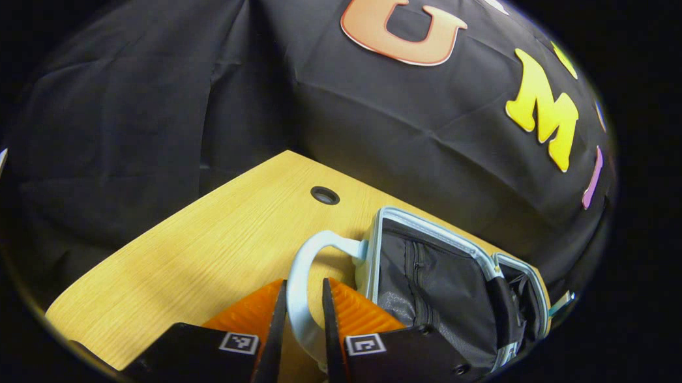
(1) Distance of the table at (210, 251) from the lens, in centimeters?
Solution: Roughly 17.7 cm
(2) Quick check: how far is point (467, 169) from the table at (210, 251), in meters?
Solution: Roughly 0.519 m
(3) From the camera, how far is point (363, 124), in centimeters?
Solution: Roughly 42.3 cm
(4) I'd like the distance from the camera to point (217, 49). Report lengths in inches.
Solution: Roughly 10.9 in
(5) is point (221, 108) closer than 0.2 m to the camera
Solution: No
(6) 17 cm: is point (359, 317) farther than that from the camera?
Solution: No
